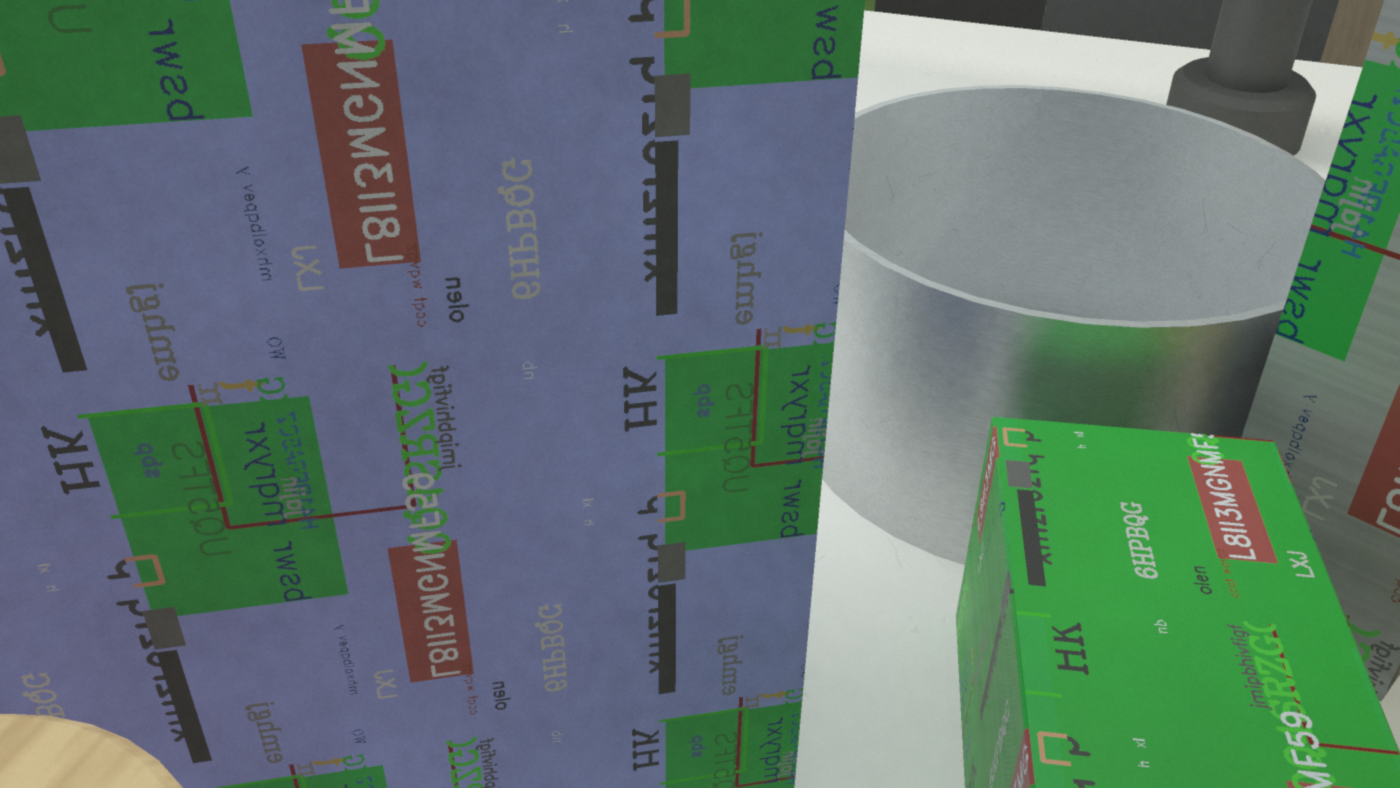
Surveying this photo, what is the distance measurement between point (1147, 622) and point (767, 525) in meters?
0.086

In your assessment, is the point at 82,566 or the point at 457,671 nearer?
the point at 82,566

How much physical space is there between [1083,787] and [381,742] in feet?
0.483

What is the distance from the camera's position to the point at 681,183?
8.47 inches

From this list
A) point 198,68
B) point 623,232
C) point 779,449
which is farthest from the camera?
point 779,449

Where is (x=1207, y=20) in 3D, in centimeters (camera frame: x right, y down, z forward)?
(147.1, -108.3, 367.7)

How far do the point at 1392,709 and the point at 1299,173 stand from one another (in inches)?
6.86

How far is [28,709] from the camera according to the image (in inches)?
9.93

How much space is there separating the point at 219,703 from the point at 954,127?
0.334 m

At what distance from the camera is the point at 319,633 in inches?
10.09

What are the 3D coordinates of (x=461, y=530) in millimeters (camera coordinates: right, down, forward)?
(-47, 27, 249)

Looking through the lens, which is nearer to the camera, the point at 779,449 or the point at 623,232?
the point at 623,232

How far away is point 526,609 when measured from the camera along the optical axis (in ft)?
0.866

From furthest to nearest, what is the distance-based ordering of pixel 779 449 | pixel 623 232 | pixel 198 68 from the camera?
pixel 779 449 > pixel 623 232 > pixel 198 68

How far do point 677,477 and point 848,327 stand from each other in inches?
5.82

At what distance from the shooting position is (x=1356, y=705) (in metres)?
0.257

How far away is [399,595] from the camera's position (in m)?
0.255

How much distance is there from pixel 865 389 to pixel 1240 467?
0.368 feet

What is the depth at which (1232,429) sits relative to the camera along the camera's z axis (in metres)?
0.368

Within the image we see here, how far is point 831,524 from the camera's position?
1.357 ft

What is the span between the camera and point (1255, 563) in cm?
29.1

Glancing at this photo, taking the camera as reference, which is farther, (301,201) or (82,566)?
(82,566)

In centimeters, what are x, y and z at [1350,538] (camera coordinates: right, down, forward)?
(17.5, 3.9, 34.0)
